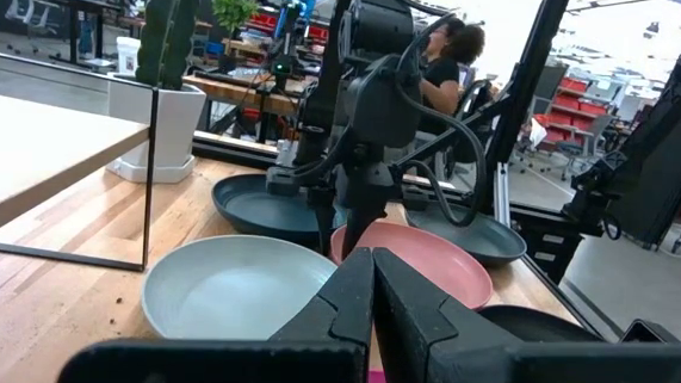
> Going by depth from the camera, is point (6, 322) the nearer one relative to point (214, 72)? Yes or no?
yes
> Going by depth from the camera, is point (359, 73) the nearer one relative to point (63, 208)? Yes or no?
yes
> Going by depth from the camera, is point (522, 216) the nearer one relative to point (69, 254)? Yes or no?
no
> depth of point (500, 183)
77.7 cm
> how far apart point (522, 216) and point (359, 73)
59.2 cm
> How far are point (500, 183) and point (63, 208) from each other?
73.1 cm
